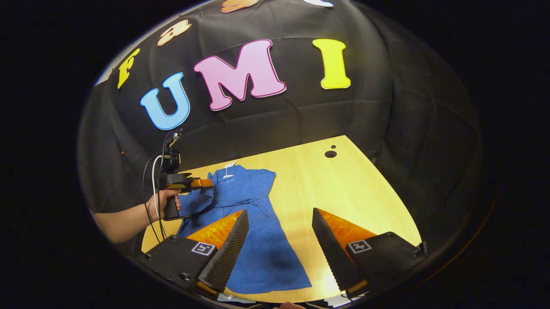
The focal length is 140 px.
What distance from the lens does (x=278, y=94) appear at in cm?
53.2

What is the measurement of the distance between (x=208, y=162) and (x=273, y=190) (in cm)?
52.5

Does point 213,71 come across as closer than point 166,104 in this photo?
Yes

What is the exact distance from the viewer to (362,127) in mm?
641

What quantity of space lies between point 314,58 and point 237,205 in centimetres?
72.4

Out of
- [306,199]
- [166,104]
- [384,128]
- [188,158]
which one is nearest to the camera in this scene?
[306,199]

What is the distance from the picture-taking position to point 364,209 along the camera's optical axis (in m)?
0.319

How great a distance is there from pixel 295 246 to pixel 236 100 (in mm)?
650

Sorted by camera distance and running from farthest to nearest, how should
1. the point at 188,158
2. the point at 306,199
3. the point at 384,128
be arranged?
the point at 188,158 → the point at 384,128 → the point at 306,199

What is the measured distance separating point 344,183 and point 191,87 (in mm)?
789

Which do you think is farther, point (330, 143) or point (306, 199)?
point (330, 143)

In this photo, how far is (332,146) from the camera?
64.9 centimetres

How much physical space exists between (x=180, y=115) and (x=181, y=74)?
0.243m

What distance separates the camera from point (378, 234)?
23.3 centimetres

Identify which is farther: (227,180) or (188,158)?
(188,158)

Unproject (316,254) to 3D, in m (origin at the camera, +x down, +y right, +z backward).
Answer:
(0.273, 0.101, -0.253)

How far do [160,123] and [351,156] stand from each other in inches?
39.75

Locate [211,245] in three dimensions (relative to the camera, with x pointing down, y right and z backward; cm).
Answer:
(6.7, -4.4, -6.7)

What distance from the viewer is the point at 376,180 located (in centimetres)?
39.1

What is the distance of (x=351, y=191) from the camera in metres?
0.393

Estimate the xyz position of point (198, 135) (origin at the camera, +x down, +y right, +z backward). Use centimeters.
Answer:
(-13.7, -42.6, -66.0)

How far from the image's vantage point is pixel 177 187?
0.278 metres

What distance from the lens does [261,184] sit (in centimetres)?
52.4
